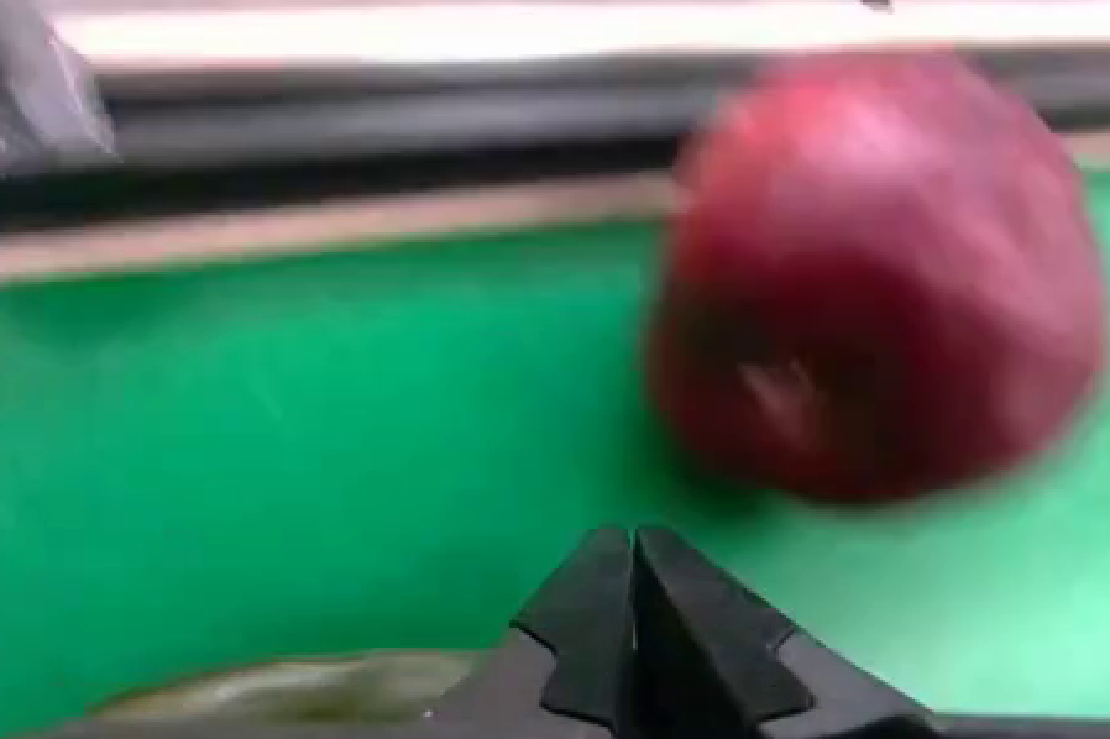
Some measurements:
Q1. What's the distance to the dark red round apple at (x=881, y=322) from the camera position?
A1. I'd say 10.5 cm.

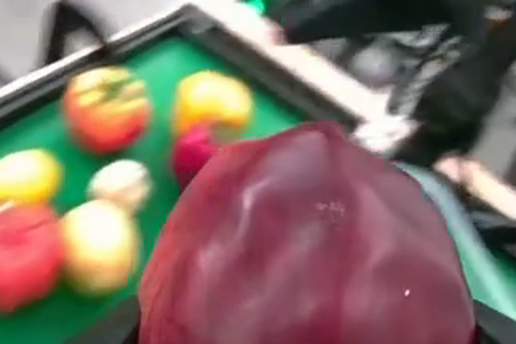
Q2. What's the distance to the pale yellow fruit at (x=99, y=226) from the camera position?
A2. I'd say 39.4 cm.

